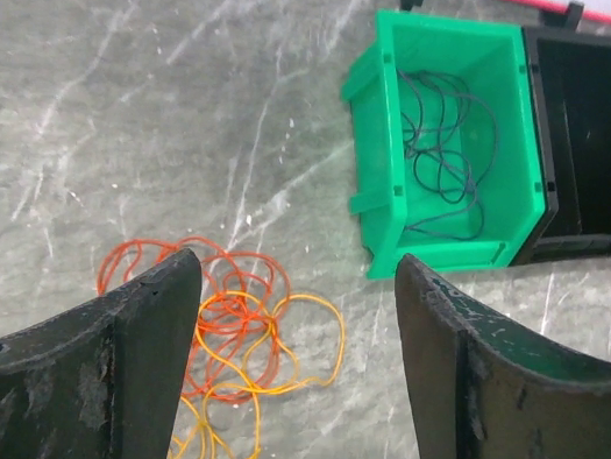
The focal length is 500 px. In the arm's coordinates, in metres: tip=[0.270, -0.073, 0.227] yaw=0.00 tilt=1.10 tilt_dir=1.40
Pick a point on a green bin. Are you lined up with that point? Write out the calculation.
Green bin: pixel (468, 50)
Going straight down, the gripper lands at: (210, 279)
Offset right in the picture ≈ 0.180 m
Offset up in the picture ≈ 0.177 m
Picture right, in the arm's axes = (cos(yaw), sin(yaw)) = (cos(0.00), sin(0.00)) = (1.000, 0.000)
Picture up, in the arm's axes = (-sin(yaw), cos(yaw)) = (0.000, 1.000)
Move = offset right * picture right + offset up * picture up = 0.180 * (1.000, 0.000) + 0.177 * (0.000, 1.000) = (0.180, 0.177) m
Target = tip + move = (0.270, -0.073) + (0.180, 0.177) = (0.450, 0.104) m
Length of the move = sqrt(0.180^2 + 0.177^2) = 0.252 m
Lined up (within 0.02 m)? 0.252 >= 0.02, so no
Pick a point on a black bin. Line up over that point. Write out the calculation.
Black bin: pixel (604, 196)
Going straight down, the gripper lands at: (210, 279)
Offset right in the picture ≈ 0.333 m
Offset up in the picture ≈ 0.078 m
Picture right, in the arm's axes = (cos(yaw), sin(yaw)) = (cos(0.00), sin(0.00)) = (1.000, 0.000)
Picture up, in the arm's axes = (-sin(yaw), cos(yaw)) = (0.000, 1.000)
Move = offset right * picture right + offset up * picture up = 0.333 * (1.000, 0.000) + 0.078 * (0.000, 1.000) = (0.333, 0.078) m
Target = tip + move = (0.270, -0.073) + (0.333, 0.078) = (0.603, 0.005) m
Length of the move = sqrt(0.333^2 + 0.078^2) = 0.342 m
Lined up to begin with (within 0.02 m)? 0.342 >= 0.02, so no
